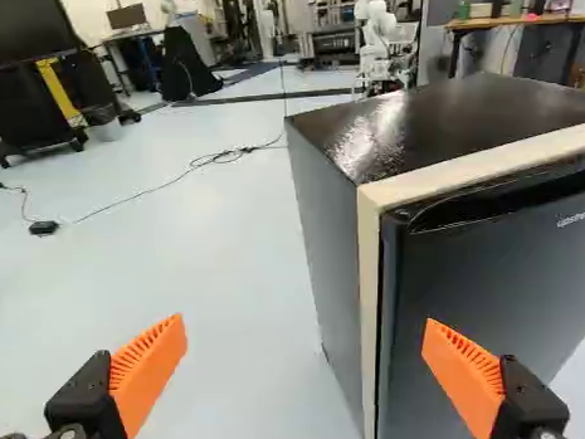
point 67,112 depth (from camera) (feet) = 13
far object point 66,279 vs point 561,372 = point 66,279
depth to the fridge seen at 522,268 (feet) = 1
farther one between point 370,371 and point 214,291 = point 214,291
sensor-to-point 209,266 distance (feet) = 5
